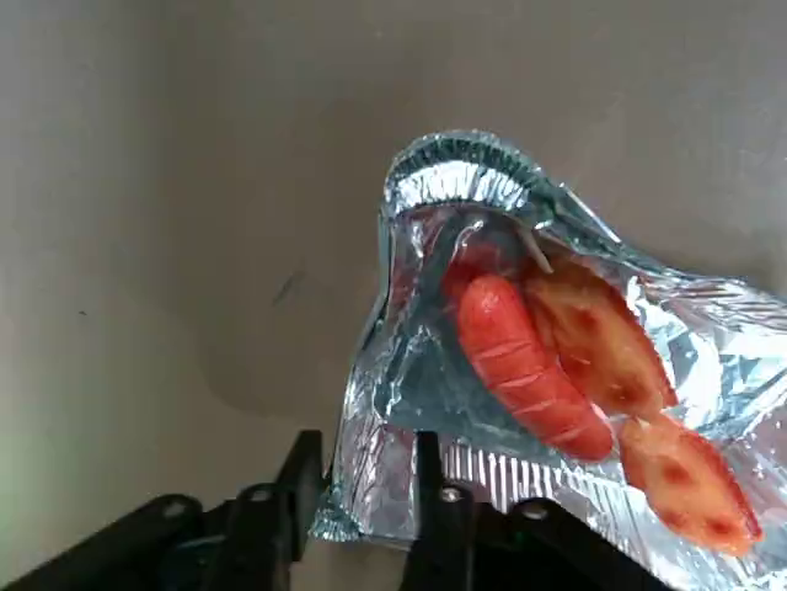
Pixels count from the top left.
**Question:** Can you see the ingredients?
**Answer:** Yep

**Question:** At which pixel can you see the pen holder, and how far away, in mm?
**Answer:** The camera can't see the pen holder from here.

**Question:** Find the pan. Give the pixel, then the depth in mm.
**Answer:** column 424, row 357, 183 millimeters

